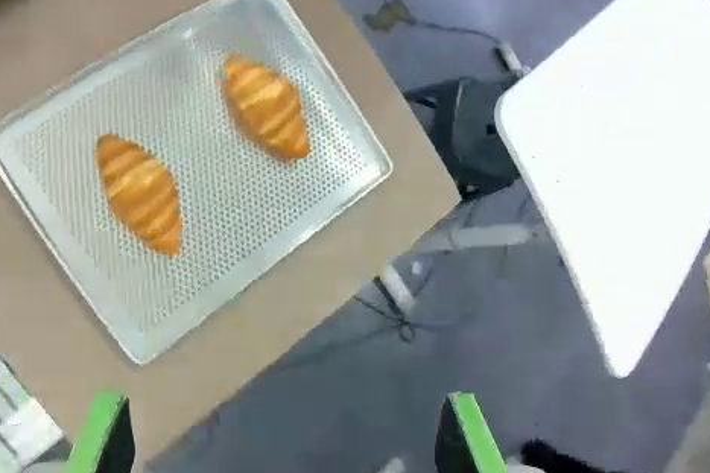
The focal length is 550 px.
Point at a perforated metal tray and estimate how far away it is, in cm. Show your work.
Position in the image: (253, 207)
Opposite edges: (119, 52), (267, 269)
Apparent size = sqrt((267 - 119)^2 + (269 - 52)^2) = 263 px
Physical size: about 30.8 cm
Depth = focal length * physical size / apparent size = 550 * 30.8 / 263 = 64.4 cm
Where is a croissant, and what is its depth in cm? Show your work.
Position in the image: (139, 184)
Opposite edges: (128, 142), (155, 249)
Apparent size = sqrt((155 - 128)^2 + (249 - 142)^2) = 110 px
Physical size: about 11.8 cm
Depth = focal length * physical size / apparent size = 550 * 11.8 / 110 = 59.0 cm
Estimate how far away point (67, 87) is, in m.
0.565
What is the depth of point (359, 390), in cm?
167.6
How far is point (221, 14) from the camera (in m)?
0.638
